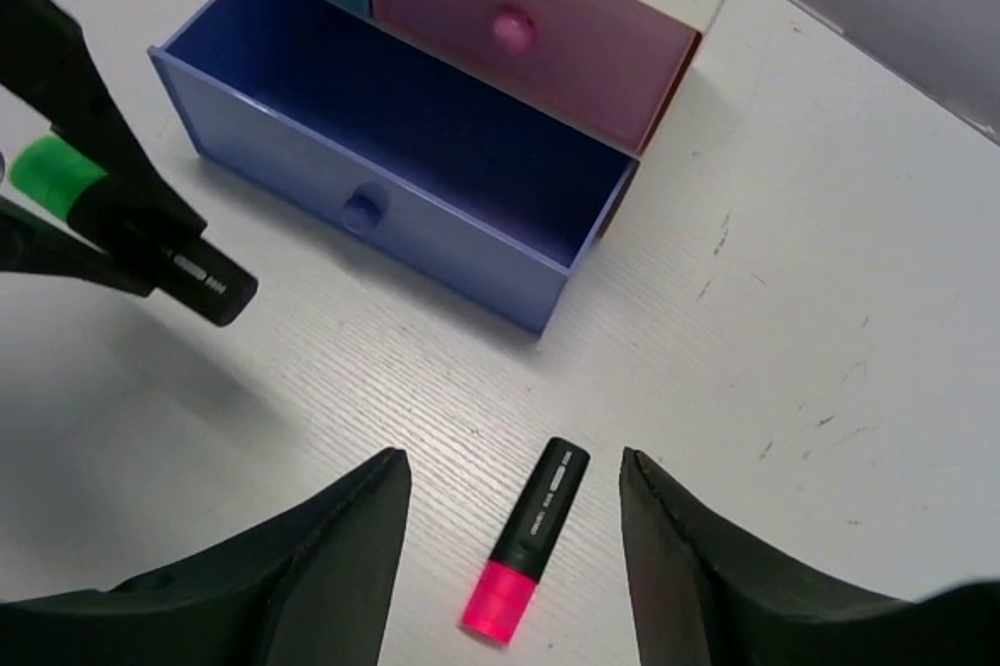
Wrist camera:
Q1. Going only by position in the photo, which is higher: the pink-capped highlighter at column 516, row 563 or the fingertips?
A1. the fingertips

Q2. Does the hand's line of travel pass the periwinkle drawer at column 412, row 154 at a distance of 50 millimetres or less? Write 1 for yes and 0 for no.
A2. 0

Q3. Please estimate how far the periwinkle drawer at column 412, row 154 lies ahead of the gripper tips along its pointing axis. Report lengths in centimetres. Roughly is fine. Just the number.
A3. 28

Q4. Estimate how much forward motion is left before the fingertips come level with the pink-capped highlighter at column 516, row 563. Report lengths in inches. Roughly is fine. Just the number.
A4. 2

